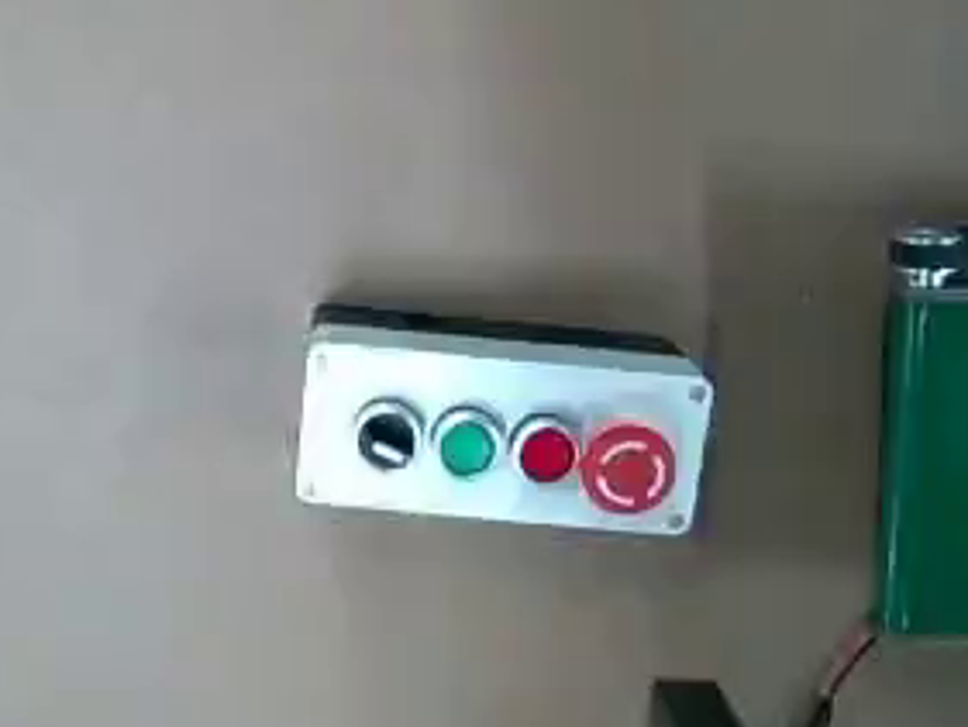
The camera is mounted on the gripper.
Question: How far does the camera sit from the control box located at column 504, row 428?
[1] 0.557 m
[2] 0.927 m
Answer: [1]

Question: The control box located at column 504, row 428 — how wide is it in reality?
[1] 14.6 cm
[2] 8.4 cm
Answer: [2]

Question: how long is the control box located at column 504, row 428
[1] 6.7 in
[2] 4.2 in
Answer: [1]

